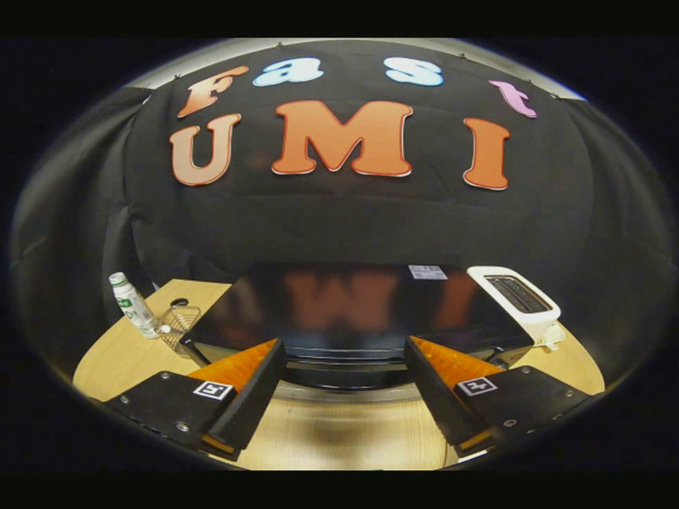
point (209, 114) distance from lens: 54.3 centimetres
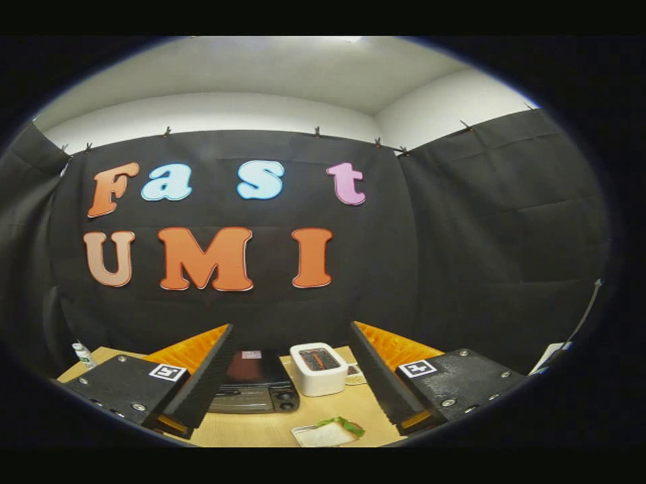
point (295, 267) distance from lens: 89.1 centimetres
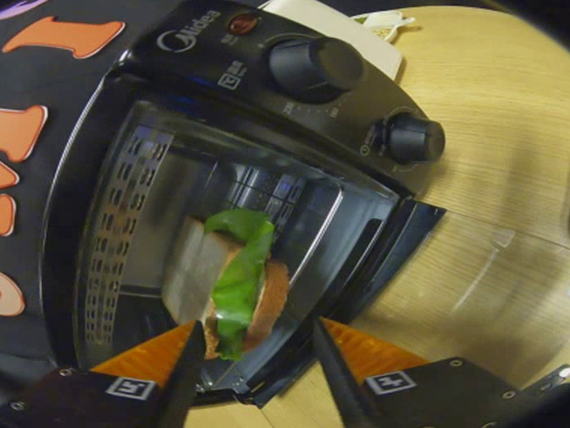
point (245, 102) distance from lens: 8.8 centimetres
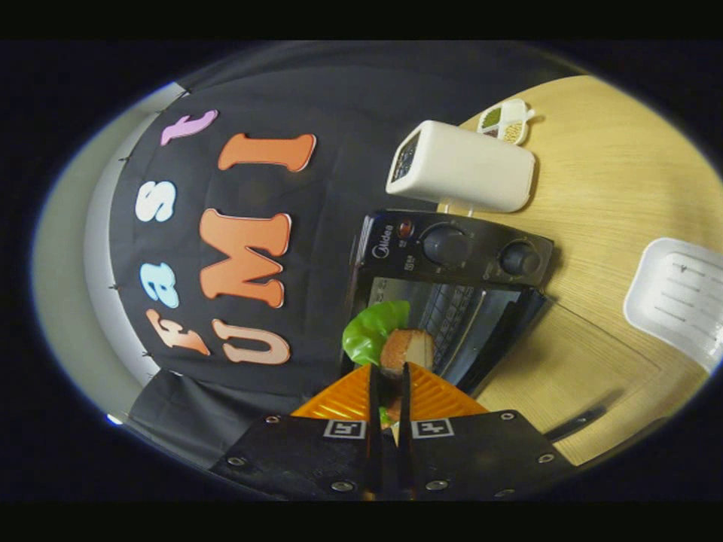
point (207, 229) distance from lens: 68.3 centimetres
